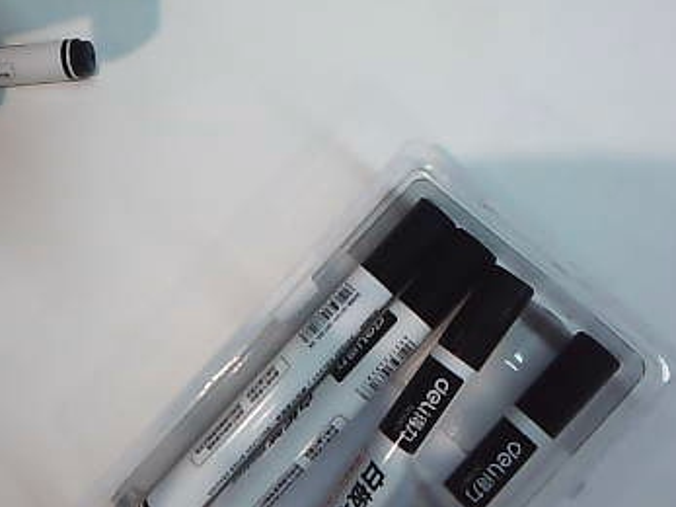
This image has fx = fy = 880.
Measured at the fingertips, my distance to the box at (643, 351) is 23.4 cm.
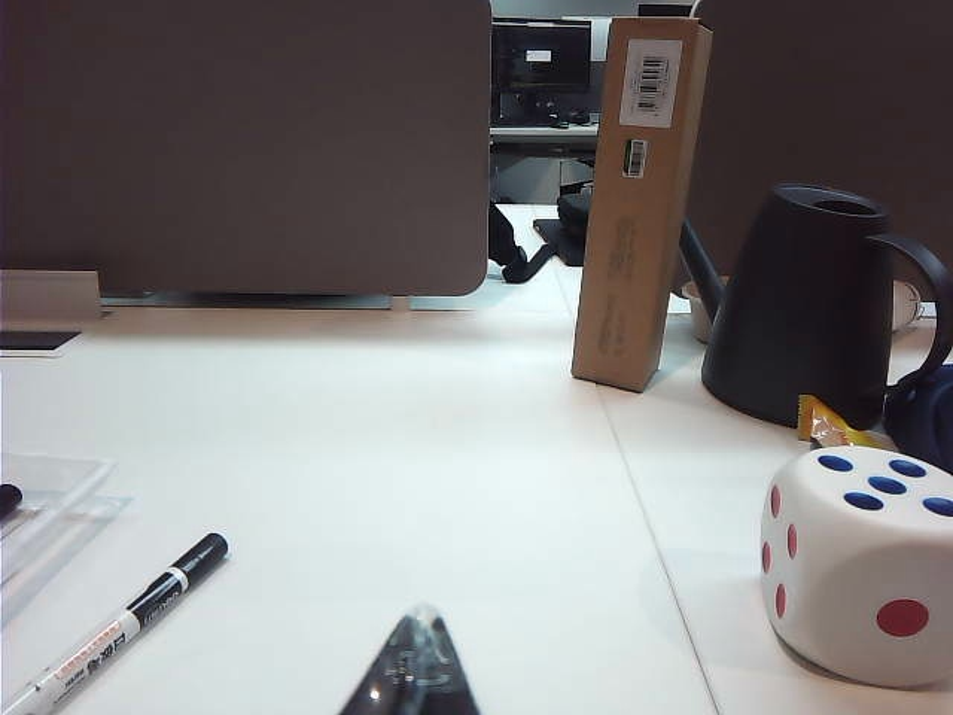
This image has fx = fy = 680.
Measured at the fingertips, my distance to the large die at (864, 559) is 26.0 cm.
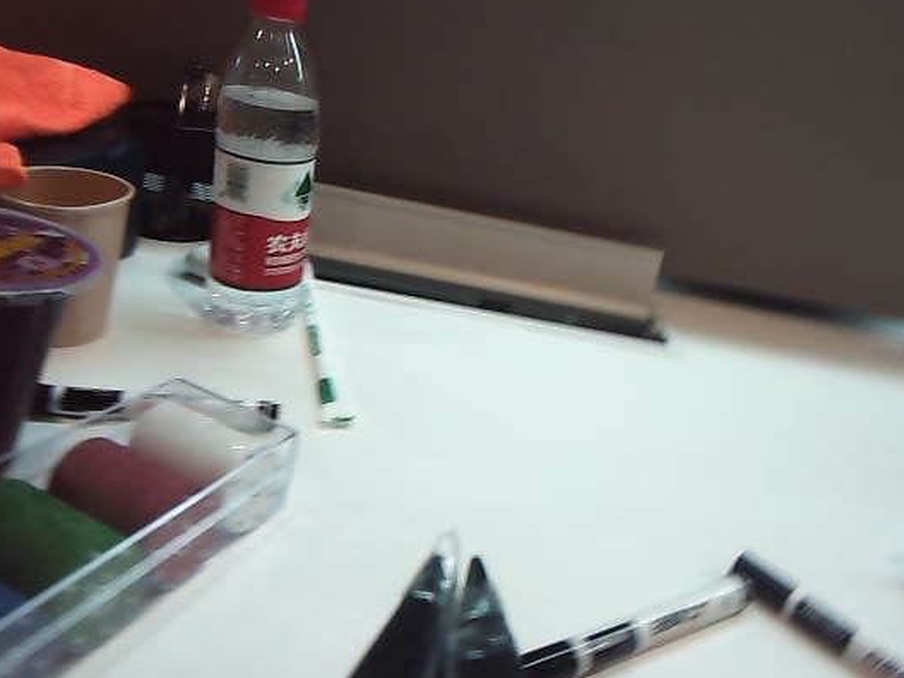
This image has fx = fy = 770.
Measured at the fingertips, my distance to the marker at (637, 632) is 28.0 cm.
